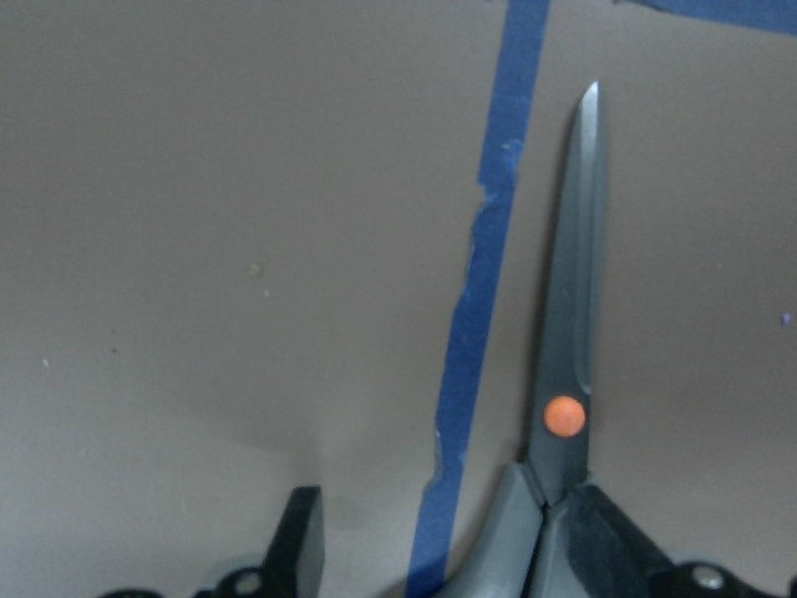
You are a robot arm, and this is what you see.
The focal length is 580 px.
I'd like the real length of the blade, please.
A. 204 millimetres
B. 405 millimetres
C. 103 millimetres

C

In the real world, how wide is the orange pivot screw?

11 millimetres.

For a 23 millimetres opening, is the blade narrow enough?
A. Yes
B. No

A

